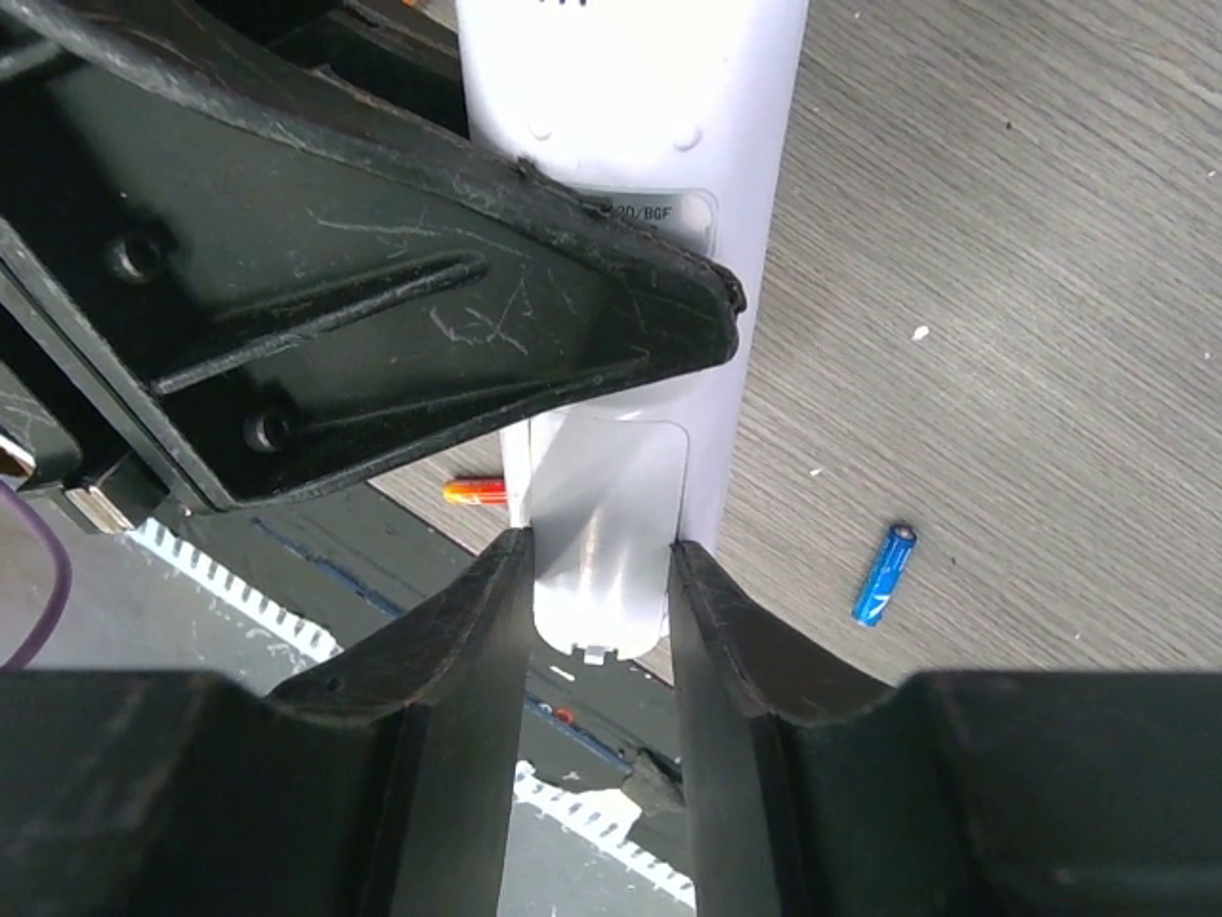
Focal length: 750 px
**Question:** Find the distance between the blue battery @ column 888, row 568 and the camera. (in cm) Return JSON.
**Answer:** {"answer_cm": 27.5}

